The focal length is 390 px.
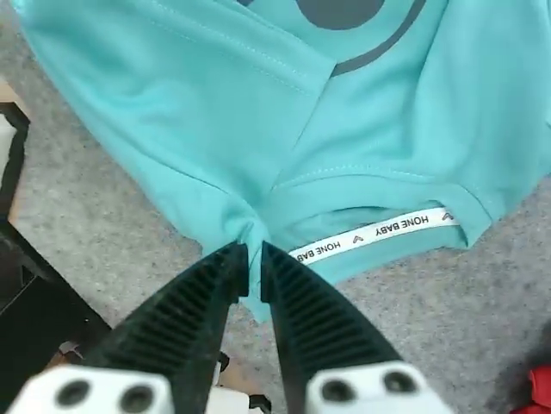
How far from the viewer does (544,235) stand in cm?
20.3

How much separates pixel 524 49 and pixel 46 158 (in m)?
0.219

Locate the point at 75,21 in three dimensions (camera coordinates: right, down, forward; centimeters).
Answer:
(-7.3, -6.8, 14.6)

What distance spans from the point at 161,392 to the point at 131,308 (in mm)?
172

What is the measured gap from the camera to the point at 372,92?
175mm

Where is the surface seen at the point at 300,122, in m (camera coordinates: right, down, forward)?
(0.014, -0.037, 0.179)

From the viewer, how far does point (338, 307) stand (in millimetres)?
100

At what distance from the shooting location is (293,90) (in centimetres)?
17.3

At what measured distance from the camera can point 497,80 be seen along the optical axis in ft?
0.549

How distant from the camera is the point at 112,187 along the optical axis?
0.650 feet

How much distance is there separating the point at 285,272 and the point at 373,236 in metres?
0.101

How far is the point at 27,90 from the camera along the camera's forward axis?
17.8cm

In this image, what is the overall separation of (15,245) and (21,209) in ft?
0.072

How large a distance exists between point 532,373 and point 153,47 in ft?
0.873

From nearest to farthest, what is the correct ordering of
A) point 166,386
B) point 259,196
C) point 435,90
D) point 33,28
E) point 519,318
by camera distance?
point 166,386 → point 33,28 → point 435,90 → point 259,196 → point 519,318

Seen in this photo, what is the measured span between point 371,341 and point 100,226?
16.5 centimetres

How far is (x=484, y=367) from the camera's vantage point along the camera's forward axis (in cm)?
24.5

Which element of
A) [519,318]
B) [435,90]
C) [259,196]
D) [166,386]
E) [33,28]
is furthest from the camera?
[519,318]

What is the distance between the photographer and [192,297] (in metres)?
0.104

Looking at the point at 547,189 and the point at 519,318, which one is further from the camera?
the point at 519,318

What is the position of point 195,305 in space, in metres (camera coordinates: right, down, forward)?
(-0.019, 0.027, 0.102)

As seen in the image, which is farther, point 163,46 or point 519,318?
point 519,318

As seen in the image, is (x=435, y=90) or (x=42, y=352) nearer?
(x=435, y=90)
